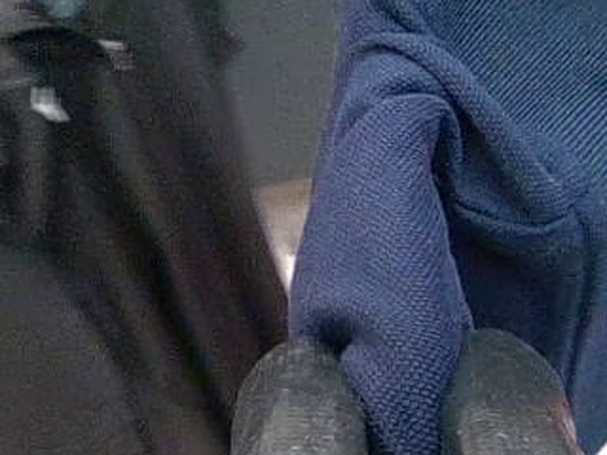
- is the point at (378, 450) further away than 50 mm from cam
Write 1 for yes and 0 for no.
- 1
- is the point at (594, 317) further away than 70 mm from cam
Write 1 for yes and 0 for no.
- 1
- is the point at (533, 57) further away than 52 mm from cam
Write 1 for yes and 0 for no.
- 1
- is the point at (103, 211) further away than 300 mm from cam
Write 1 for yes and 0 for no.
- 1
